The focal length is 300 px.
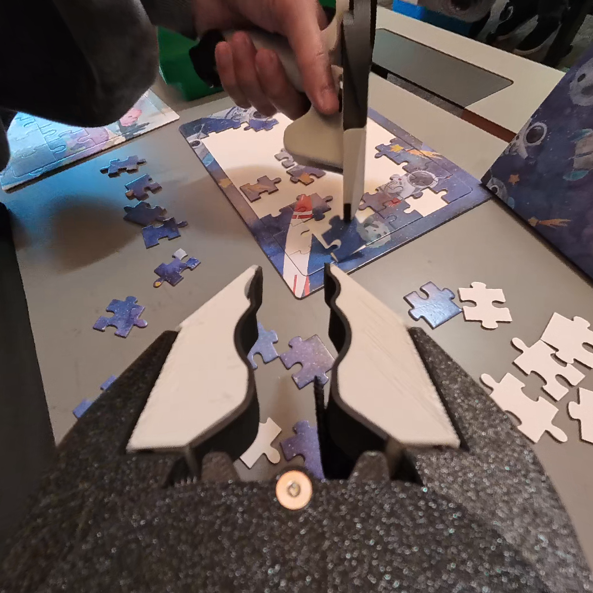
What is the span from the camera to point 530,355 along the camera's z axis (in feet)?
0.648

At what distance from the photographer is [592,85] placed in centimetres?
20.8

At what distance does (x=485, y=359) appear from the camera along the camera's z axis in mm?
199

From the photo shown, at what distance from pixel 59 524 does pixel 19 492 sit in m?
0.170

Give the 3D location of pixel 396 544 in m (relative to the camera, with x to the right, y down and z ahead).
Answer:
(0.015, 0.037, 0.045)

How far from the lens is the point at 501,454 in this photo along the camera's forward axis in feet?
0.197

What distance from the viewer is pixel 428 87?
0.390 meters

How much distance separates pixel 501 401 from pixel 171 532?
203mm

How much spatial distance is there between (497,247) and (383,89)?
278 mm

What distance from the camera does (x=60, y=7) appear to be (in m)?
0.174

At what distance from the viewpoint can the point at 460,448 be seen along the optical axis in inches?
2.42

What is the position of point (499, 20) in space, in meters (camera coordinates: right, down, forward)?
(1.376, -1.863, 2.034)

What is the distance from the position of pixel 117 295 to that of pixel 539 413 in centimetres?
30.9

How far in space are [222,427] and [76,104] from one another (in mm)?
274

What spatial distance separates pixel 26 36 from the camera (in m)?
0.189

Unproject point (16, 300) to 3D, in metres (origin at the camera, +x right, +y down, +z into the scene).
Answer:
(-0.227, 0.004, 0.245)

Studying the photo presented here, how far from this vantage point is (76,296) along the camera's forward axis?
251mm
